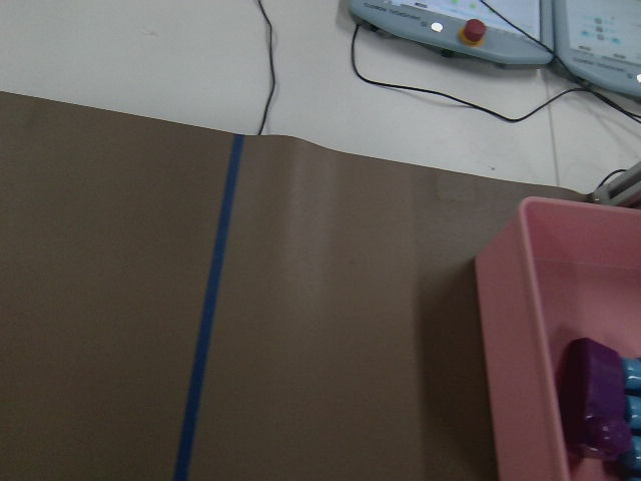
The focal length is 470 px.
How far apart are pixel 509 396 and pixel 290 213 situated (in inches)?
9.43

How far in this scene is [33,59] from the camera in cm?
58.0

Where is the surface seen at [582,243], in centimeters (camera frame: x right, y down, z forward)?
(23.4, 0.0, 41.7)

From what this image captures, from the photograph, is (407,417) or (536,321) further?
(407,417)

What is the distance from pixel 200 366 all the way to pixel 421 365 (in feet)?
0.604

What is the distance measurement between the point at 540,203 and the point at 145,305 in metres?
0.325

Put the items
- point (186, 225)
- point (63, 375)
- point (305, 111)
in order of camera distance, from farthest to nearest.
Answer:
point (305, 111) → point (186, 225) → point (63, 375)

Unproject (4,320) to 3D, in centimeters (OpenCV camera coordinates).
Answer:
(-24.8, 6.0, 36.4)

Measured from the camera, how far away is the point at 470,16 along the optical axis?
668mm

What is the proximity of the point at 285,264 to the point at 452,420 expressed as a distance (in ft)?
0.632

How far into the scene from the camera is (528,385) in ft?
1.094

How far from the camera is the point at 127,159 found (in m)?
0.432

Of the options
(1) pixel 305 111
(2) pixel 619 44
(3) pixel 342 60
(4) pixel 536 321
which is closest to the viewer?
(4) pixel 536 321

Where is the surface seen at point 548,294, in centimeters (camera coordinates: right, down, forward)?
(21.4, 4.8, 43.8)

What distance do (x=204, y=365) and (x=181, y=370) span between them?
1.8 centimetres

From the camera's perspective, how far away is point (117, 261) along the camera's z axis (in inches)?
15.51

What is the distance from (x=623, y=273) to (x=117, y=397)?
1.559 feet

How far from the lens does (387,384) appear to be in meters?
0.390

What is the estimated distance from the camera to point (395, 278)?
16.81 inches

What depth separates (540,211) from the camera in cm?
36.9

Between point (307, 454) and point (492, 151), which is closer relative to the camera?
point (307, 454)

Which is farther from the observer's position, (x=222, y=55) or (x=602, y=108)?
(x=602, y=108)

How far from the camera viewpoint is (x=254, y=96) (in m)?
0.608
